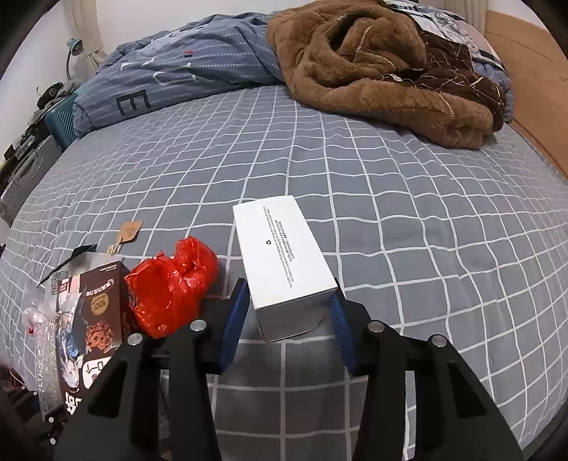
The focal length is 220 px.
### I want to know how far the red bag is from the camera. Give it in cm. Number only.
12.1

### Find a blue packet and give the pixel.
Not in view

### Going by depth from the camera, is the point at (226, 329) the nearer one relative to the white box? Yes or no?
Yes

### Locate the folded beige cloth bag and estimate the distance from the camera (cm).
Not in frame

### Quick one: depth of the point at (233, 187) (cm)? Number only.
25.3

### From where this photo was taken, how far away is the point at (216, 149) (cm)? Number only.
32.8

